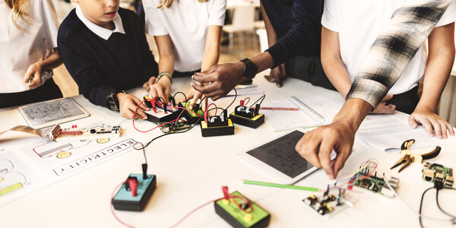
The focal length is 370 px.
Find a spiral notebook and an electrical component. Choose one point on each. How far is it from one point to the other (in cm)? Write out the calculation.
Spiral notebook: at (305, 113), depth ≈ 108.4 cm
Electrical component: at (87, 133), depth ≈ 98.9 cm
Offset across the image ≈ 60.6 cm
Depth offset = 108.4 - 98.9 = 9.5 cm
Distance = √(offset across the image² + depth offset²) = √(60.6² + 9.5²) = 61.3 cm
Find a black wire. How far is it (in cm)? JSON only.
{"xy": [164, 134], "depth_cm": 99.0}
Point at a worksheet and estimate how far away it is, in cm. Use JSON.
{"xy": [394, 134], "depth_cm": 94.1}
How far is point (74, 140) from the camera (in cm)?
97.5
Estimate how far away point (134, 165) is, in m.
0.854
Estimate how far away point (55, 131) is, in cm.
97.9
